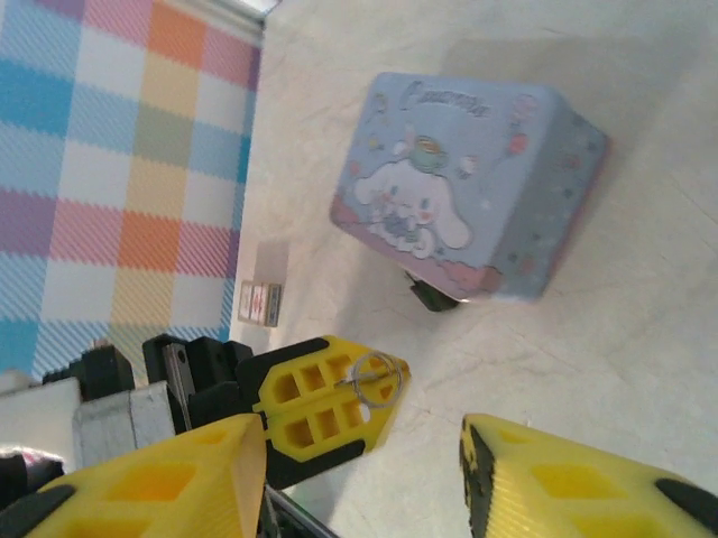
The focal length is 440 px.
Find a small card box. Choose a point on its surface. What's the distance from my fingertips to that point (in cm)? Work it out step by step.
Where the fingertips would meet: at (360, 436), depth ≈ 9.3 cm
Small card box: at (265, 302), depth ≈ 58.1 cm
Forward = object depth − fingertip depth = 58.1 − 9.3 = 48.8 cm
Right of the fingertips ≈ -11.8 cm
Down from the fingertips ≈ 0.6 cm
Total distance = √(forward² + right² + down²) = √(48.8² + (-11.8)² + 0.6²) = 50.2 cm
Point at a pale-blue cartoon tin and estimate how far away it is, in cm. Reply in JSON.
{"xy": [465, 185], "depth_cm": 27.2}
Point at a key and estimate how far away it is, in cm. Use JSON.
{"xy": [360, 381], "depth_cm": 17.9}
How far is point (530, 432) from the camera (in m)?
0.080
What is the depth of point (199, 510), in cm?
6.2
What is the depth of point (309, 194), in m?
0.560
